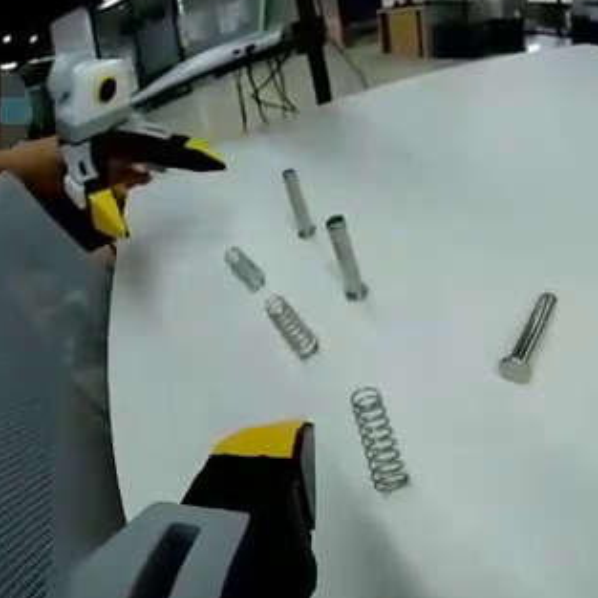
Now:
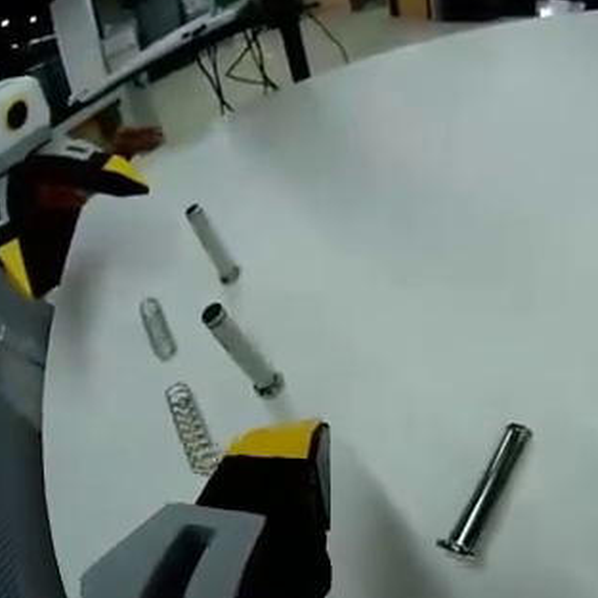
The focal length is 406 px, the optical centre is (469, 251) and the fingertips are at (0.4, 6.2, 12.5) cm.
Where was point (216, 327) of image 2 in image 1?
[335, 231]
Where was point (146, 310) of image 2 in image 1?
[230, 256]
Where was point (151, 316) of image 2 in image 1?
[237, 259]
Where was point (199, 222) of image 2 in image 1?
[291, 182]
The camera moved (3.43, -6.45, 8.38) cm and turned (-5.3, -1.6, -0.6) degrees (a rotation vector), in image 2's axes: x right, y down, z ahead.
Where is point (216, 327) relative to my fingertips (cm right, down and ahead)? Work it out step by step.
In image 1: (335, 231)
Lens distortion: too large to triangulate
Depth ≈ 14.0 cm
Right of the camera ≈ -10.3 cm
Down from the camera ≈ 3.1 cm
From the fingertips = (right, down, depth) - fingertips = (-10.3, 3.1, 14.0) - (0.4, 6.2, 12.5) = (-10.7, -3.1, 1.5) cm
If I closed now, would that point be between the fingertips? no
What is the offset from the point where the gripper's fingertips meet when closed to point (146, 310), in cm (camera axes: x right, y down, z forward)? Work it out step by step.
In image 1: (230, 256)
Lens distortion: too large to triangulate
Depth ≈ 21.0 cm
Right of the camera ≈ -22.1 cm
Down from the camera ≈ 4.1 cm
From the fingertips = (right, down, depth) - fingertips = (-22.1, 4.1, 21.0) - (0.4, 6.2, 12.5) = (-22.5, -2.1, 8.5) cm
If I closed now, would that point be between the fingertips? no
